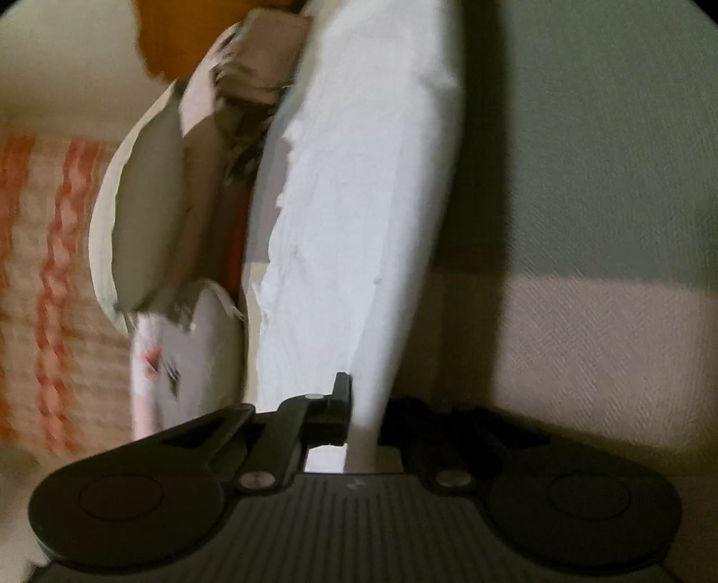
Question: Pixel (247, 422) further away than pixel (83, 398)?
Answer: no

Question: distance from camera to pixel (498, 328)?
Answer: 8.8 cm

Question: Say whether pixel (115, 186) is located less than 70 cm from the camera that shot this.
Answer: yes

